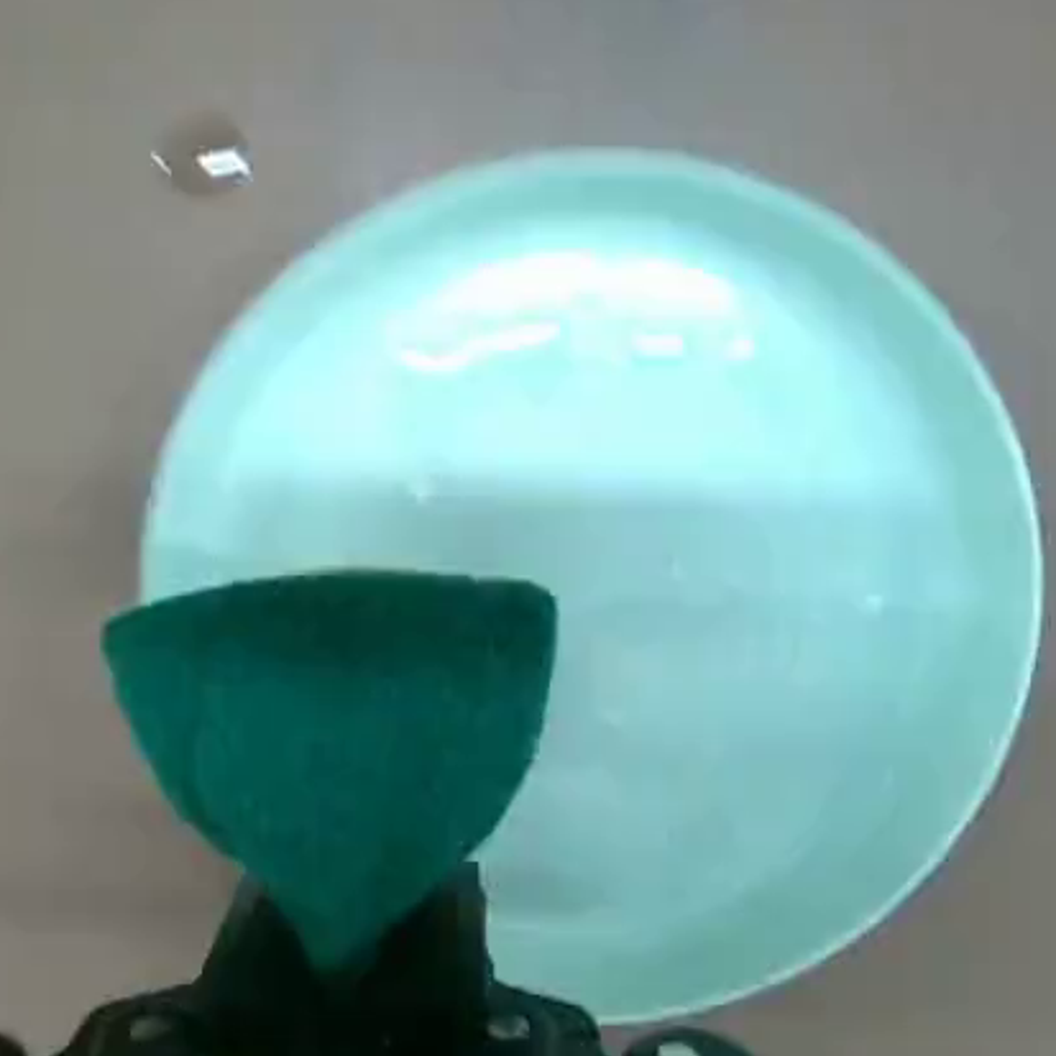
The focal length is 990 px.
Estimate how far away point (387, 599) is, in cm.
14.5
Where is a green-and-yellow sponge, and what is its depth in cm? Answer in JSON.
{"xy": [341, 714], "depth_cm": 13.4}
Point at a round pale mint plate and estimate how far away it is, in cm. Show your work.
Location: (799, 620)
Endpoints: (338, 233), (935, 868)
Apparent span = sqrt((935 - 338)^2 + (868 - 233)^2) = 872 px
Real span: about 18.2 cm
Distance = focal length * real span / apparent span = 990 * 18.2 / 872 = 20.7 cm
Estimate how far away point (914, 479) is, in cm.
20.6
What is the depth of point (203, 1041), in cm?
10.5
